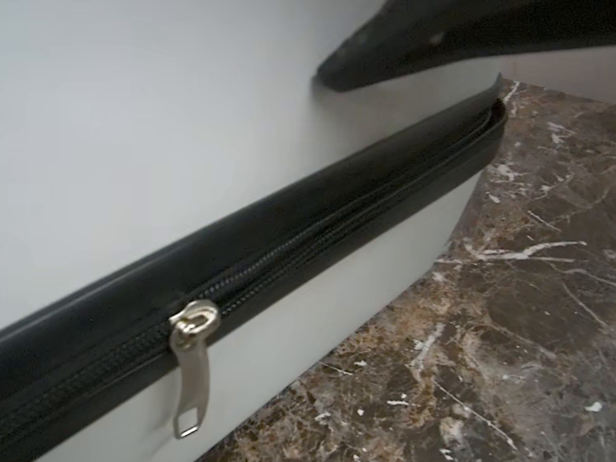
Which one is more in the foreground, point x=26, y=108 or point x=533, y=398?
point x=26, y=108
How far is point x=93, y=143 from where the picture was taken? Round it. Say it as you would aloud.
seven centimetres
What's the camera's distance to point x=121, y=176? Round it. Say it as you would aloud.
eight centimetres
